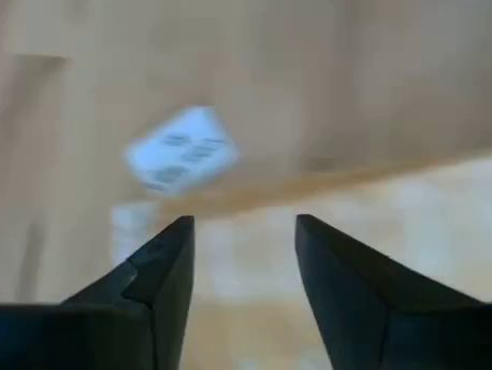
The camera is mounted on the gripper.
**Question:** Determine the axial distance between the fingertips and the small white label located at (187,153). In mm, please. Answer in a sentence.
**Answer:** Counting only the direction the gripper points, the small white label located at (187,153) is ahead of the jaw tips by 85 mm.

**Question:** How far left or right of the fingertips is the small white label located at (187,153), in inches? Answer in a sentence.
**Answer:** The arm's lateral step to align the jaws with the small white label located at (187,153) is 1.0 in to the left.

